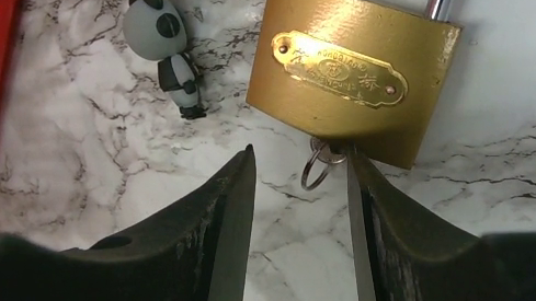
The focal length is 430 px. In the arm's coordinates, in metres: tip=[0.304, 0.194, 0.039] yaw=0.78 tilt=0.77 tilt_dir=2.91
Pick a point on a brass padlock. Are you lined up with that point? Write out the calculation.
Brass padlock: pixel (351, 68)
Spot straight below the gripper: (316, 152)
Gap right in the image ≈ 0.015 m
Gap up in the image ≈ 0.033 m
Image right, in the arm's axes = (cos(yaw), sin(yaw)) = (cos(0.78), sin(0.78)) = (0.711, 0.703)
Image up, in the arm's axes = (-sin(yaw), cos(yaw)) = (-0.703, 0.711)
Move = gap right · image right + gap up · image up = 0.015 · (0.711, 0.703) + 0.033 · (-0.703, 0.711) = (-0.013, 0.034) m
New position = tip + move = (0.304, 0.194) + (-0.013, 0.034) = (0.291, 0.228) m
Length of the move = √((-0.013)² + 0.034²) = 0.036 m
Lined up (within 0.02 m)? 0.036 ≥ 0.02, so no
